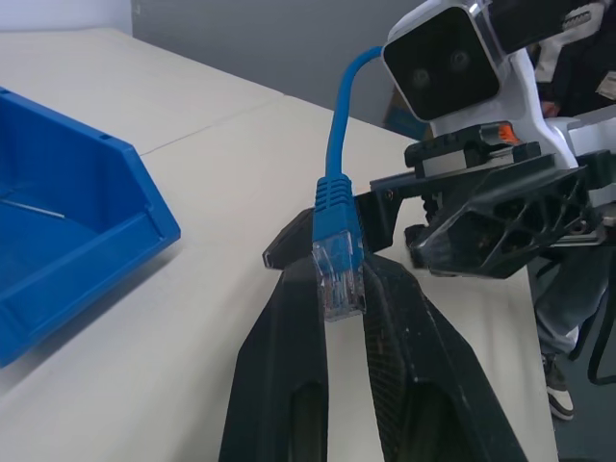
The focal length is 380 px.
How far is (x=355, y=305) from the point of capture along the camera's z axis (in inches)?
3.48

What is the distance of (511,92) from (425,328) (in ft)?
0.392

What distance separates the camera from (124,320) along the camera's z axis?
22.5 centimetres

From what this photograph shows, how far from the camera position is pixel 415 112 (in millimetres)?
158

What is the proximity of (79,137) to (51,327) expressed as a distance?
12.0 cm

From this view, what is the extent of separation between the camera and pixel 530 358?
27.9 cm

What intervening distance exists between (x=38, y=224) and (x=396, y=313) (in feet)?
0.936

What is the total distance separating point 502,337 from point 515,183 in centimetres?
21.1

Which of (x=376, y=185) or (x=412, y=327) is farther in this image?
(x=376, y=185)

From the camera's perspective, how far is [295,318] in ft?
0.227

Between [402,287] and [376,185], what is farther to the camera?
[376,185]

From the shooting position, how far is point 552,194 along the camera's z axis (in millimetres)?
130

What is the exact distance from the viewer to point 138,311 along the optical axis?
233 millimetres

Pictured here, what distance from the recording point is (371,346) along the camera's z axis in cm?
8.0

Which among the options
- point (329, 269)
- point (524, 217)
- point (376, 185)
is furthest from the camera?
point (376, 185)

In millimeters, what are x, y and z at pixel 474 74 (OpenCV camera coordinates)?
(63, -59, 142)

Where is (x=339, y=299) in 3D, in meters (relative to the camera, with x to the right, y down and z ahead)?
(0.007, 0.016, 0.090)

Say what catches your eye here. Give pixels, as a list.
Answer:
- blue cable (337, 253)
